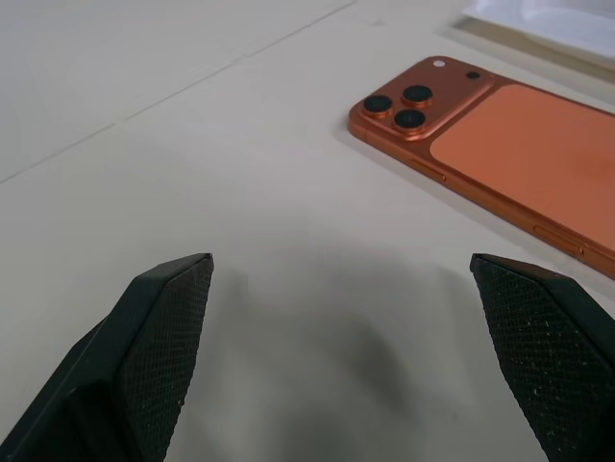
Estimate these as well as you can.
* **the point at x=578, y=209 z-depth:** 13.3 cm
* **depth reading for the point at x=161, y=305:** 7.0 cm
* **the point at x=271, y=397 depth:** 10.6 cm
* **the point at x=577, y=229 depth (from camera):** 12.9 cm
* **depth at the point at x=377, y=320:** 11.8 cm
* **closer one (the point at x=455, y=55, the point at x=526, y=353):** the point at x=526, y=353
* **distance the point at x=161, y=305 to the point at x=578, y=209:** 14.0 cm
